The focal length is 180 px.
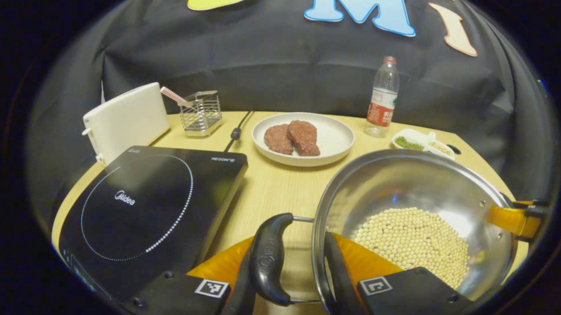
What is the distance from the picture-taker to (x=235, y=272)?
0.08 metres

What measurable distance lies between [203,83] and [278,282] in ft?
2.07

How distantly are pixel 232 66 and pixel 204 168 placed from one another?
1.402 feet

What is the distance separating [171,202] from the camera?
17.6cm

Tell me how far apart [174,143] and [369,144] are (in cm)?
48.8

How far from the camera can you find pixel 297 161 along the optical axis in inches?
11.59

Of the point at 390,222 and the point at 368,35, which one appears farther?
the point at 368,35

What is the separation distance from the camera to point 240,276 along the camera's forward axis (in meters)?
0.08

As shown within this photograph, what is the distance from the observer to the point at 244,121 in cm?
50.2

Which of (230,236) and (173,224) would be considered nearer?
(173,224)

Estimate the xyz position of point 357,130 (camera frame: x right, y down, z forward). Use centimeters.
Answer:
(20.5, -8.3, 44.1)

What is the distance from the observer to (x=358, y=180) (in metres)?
0.19

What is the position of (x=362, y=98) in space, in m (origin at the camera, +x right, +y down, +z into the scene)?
(0.255, -0.212, 0.490)

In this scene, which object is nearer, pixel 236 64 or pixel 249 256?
pixel 249 256

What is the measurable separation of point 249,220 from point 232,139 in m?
0.20

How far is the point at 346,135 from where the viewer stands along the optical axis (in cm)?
37.3

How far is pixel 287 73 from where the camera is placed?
18.99 inches

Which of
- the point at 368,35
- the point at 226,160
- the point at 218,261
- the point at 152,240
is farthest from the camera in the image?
the point at 368,35

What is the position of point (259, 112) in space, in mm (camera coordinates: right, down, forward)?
(-69, -169, 567)

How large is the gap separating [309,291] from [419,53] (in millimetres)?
729

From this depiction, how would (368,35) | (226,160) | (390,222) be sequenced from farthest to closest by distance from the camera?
(368,35) > (226,160) > (390,222)

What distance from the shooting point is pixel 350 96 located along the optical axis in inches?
19.44

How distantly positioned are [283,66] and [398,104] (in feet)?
1.29
